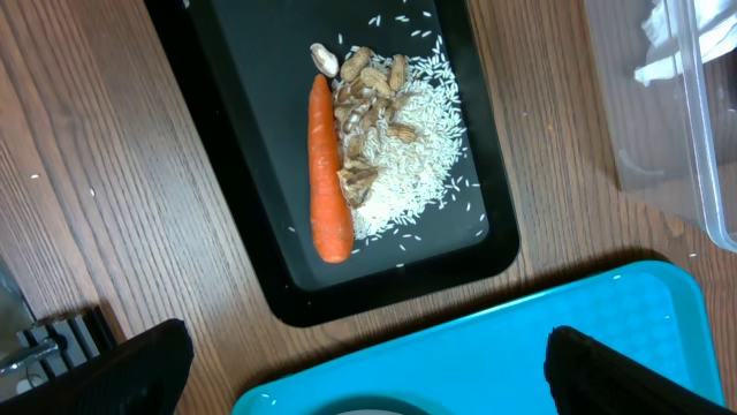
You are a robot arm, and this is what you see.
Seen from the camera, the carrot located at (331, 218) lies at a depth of 26.8 centimeters.
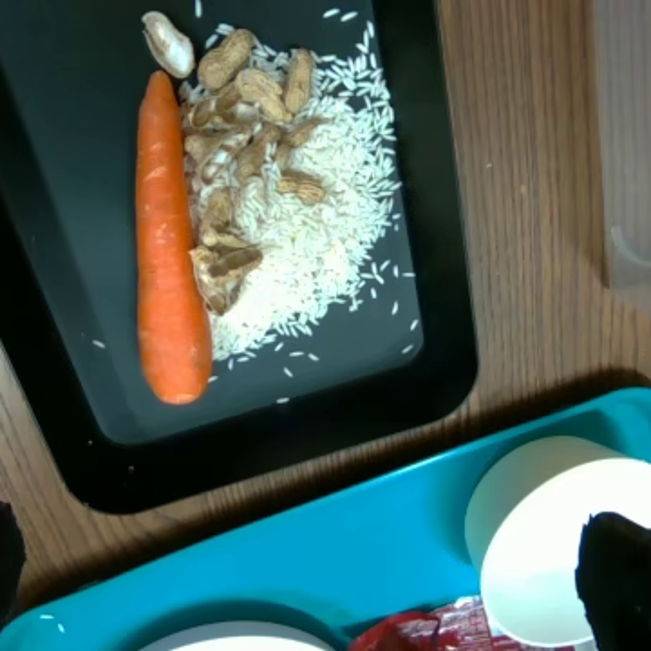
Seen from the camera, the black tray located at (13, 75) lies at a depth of 22.5 centimeters.
